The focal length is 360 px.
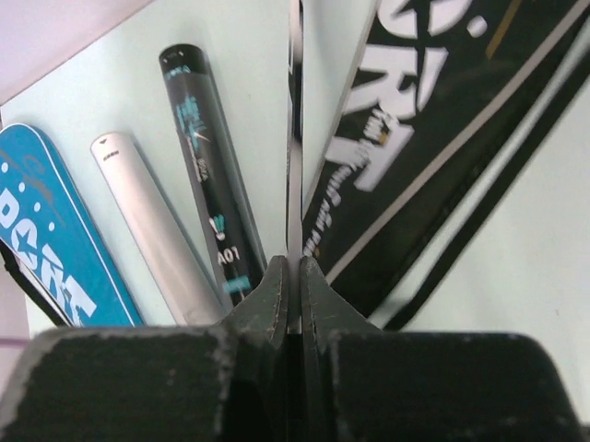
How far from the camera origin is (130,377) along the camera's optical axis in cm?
3.0

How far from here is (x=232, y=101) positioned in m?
0.537

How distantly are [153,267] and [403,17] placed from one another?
1.551ft

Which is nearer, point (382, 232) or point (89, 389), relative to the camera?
point (89, 389)

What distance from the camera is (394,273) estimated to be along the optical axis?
0.419m

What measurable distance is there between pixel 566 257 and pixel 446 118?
193mm

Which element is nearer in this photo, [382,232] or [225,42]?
[382,232]

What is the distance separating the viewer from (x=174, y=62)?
0.508 meters

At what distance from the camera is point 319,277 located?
11.4 cm

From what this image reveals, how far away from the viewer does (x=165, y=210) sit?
1.820ft

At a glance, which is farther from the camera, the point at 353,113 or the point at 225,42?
the point at 225,42

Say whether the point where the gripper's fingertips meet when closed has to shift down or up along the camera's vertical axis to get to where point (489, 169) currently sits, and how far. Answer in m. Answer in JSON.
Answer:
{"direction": "up", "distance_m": 0.070}

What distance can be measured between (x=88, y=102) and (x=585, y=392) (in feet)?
2.837

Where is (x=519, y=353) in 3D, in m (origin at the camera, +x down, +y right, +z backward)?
(0.012, 0.020, -0.031)

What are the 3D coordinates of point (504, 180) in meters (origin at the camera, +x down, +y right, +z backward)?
(-0.041, 0.225, -0.381)

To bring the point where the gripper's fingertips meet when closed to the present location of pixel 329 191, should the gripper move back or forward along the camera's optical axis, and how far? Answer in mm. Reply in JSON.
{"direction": "forward", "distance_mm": 291}

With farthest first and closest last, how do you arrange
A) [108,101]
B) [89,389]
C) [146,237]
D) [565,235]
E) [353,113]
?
[108,101] > [146,237] > [353,113] > [565,235] > [89,389]

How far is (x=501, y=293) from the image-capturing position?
38.6 cm

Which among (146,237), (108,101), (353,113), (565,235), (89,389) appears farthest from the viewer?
(108,101)

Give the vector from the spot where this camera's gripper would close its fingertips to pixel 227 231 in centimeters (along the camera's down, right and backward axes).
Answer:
(0.1, -8.9, -32.0)

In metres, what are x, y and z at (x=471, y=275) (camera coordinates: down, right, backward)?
(0.065, 0.197, -0.397)

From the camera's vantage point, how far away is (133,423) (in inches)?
1.10

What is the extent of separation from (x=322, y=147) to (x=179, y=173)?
24.7 centimetres

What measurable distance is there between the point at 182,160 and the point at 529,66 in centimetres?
48.0

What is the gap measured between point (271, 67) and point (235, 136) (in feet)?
0.365

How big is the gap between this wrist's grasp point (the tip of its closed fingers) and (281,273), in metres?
0.032

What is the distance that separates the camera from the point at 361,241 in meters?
0.424
